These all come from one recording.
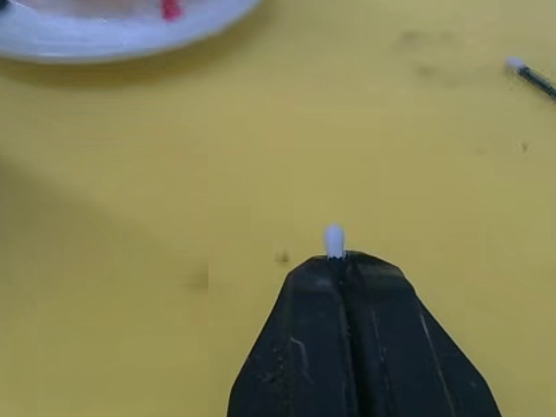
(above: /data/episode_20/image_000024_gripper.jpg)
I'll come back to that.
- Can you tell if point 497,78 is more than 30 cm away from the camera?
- No
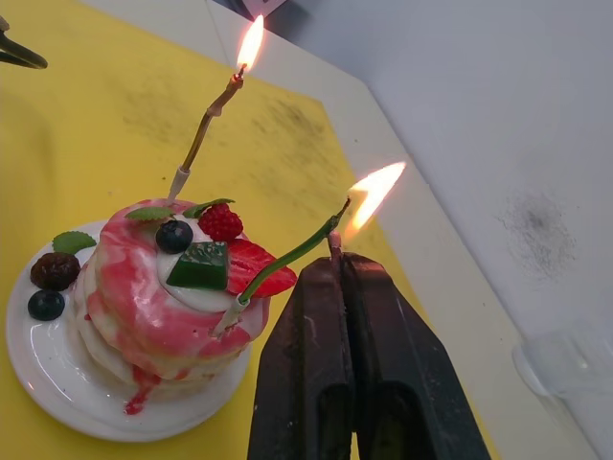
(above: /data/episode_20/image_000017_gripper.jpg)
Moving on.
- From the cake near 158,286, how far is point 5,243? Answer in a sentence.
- Going straight from the cake near 158,286 to point 5,243 covers 10.5 cm.
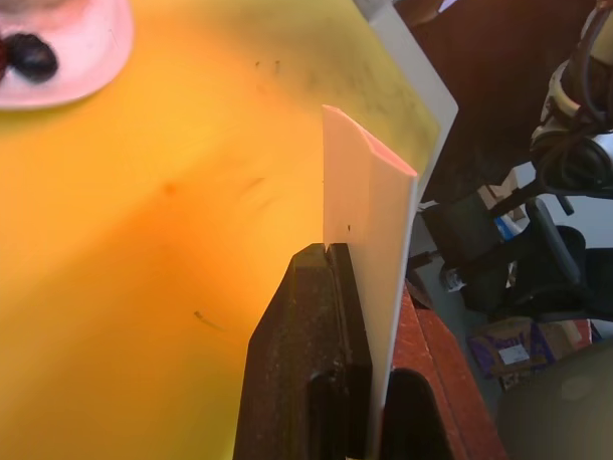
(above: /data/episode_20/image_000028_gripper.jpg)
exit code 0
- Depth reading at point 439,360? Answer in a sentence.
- In camera coordinates, point 439,360 has a depth of 6.2 cm.
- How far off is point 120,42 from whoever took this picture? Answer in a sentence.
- Point 120,42 sits 14.9 cm from the camera.
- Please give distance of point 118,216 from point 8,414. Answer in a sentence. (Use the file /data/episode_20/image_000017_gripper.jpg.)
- The distance separating point 118,216 and point 8,414 is roughly 9.1 cm.
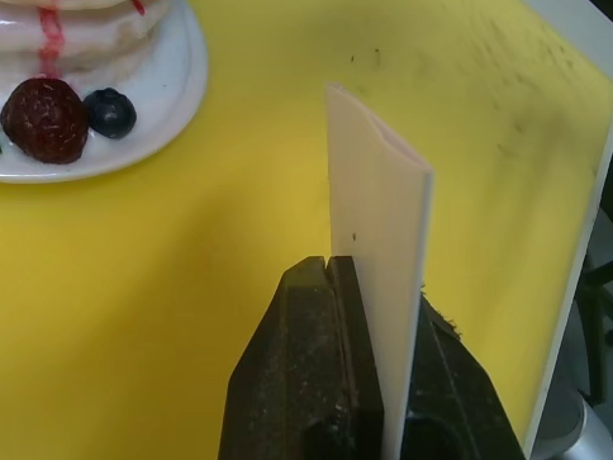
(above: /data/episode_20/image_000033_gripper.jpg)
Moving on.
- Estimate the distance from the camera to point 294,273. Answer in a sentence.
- The camera depth at point 294,273 is 8.5 cm.
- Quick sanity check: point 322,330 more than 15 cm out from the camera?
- No
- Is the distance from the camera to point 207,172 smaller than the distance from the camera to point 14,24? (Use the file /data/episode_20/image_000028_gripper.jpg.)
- No
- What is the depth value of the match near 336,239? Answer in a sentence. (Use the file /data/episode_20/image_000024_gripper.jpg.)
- The depth of the match near 336,239 is 11.0 cm.
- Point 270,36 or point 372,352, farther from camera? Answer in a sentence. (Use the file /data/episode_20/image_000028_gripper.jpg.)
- Measured from the camera, the farther of point 270,36 and point 372,352 is point 270,36.
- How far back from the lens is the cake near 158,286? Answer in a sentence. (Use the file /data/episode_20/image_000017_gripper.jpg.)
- The estimated depth of the cake near 158,286 from the camera is 14.5 cm.
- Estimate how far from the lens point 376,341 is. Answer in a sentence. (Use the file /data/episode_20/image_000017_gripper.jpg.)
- Seen from the camera, point 376,341 lies at a depth of 6.5 cm.
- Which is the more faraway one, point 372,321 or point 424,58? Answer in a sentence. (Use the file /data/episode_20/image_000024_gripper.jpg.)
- Between point 372,321 and point 424,58, the one lying at greater depth is point 424,58.
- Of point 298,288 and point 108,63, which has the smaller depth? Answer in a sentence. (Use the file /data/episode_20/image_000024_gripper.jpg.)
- Between point 298,288 and point 108,63, the one more in the foreground is point 298,288.
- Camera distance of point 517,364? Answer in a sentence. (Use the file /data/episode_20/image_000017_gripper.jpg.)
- Along the camera's viewing axis, point 517,364 is 48.2 cm out.
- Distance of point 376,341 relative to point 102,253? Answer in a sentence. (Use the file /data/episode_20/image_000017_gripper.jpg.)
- The distance separating point 102,253 and point 376,341 is roughly 12.8 cm.
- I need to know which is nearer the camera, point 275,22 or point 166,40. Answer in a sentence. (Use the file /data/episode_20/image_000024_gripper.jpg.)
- Between point 275,22 and point 166,40, the one more in the foreground is point 166,40.
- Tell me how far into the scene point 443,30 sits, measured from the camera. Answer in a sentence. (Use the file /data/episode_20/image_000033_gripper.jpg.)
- In camera coordinates, point 443,30 has a depth of 30.0 cm.
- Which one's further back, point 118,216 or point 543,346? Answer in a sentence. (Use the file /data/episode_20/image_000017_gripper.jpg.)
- Of point 118,216 and point 543,346, the camera is farther from point 543,346.
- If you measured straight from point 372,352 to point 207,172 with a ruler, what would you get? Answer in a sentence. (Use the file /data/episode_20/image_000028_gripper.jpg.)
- The straight-line distance between point 372,352 and point 207,172 is 12.6 cm.
